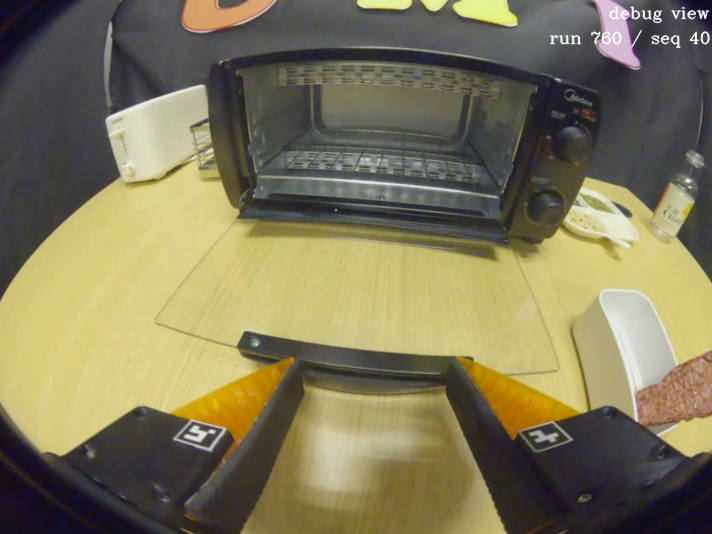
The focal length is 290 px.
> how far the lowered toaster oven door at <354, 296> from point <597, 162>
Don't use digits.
Seventy-eight centimetres
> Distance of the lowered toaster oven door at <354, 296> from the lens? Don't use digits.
Twenty-three centimetres
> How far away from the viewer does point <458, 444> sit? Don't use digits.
Thirteen centimetres
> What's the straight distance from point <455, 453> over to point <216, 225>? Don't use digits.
Thirty-four centimetres
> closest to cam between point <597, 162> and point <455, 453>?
Point <455, 453>
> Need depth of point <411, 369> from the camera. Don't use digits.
Fifteen centimetres
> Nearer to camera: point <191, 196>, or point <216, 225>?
Point <216, 225>
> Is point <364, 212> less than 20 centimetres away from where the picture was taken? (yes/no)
No
